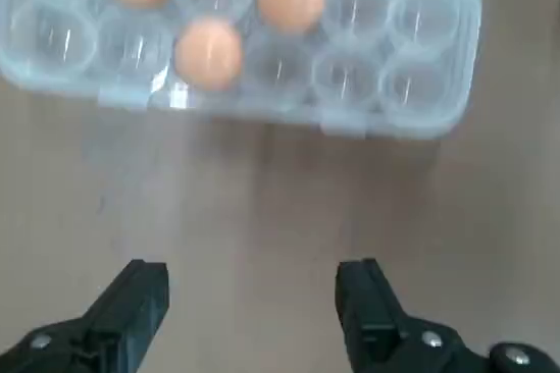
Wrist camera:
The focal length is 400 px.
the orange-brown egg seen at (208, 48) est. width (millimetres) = 40
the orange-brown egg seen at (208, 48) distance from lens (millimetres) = 231
